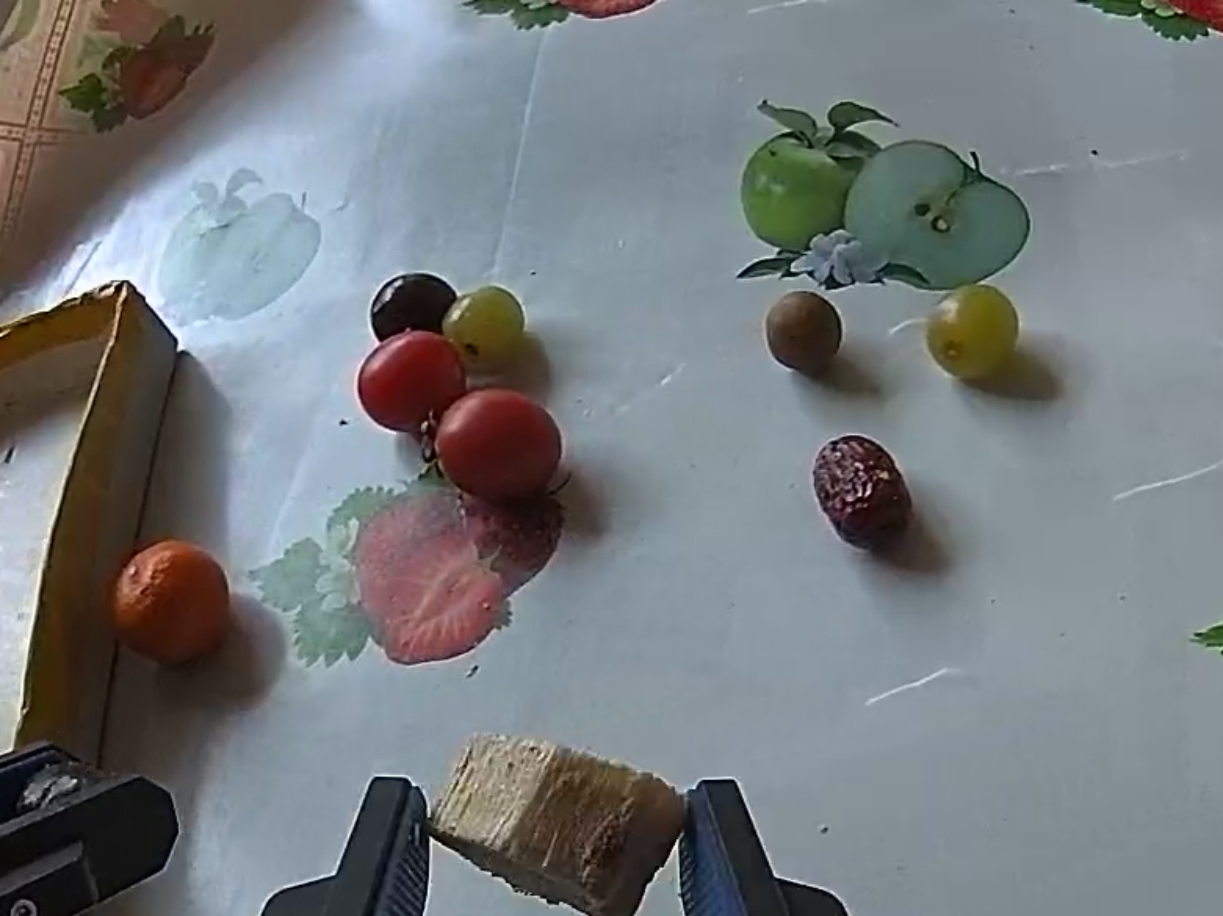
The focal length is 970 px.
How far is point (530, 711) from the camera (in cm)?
22.8
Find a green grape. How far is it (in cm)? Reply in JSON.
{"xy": [970, 331], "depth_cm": 22.5}
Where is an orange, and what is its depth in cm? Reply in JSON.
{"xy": [169, 592], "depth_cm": 25.2}
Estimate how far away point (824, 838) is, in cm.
18.6
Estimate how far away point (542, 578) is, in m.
0.249
